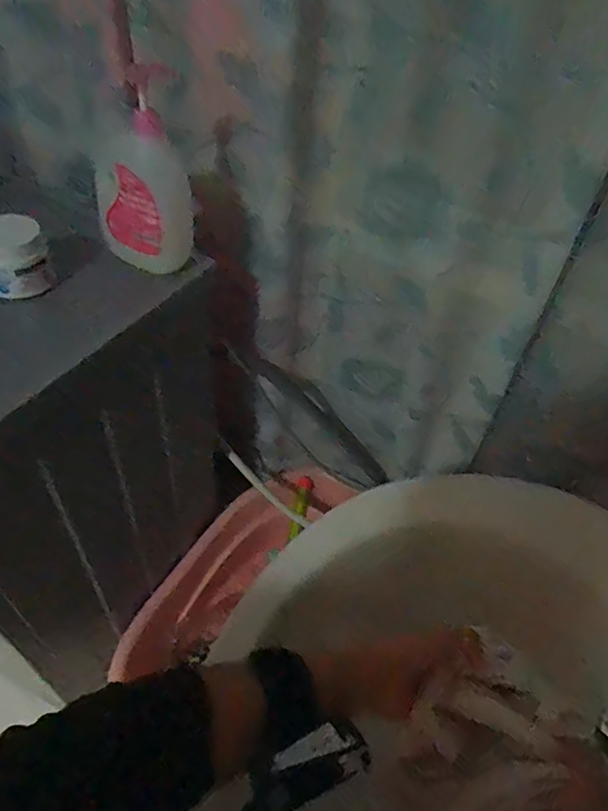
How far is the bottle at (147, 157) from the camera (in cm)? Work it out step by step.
Opposite edges: (130, 64), (161, 275)
Real span ~ 27.3 cm
Span in pixels = sqrt((161 - 130)**2 + (275 - 64)**2) = 213 px
Focal length ~ 520 px
Distance from the camera = focal length * real span / span in pixels = 520 * 27.3 / 213 = 66.6 cm
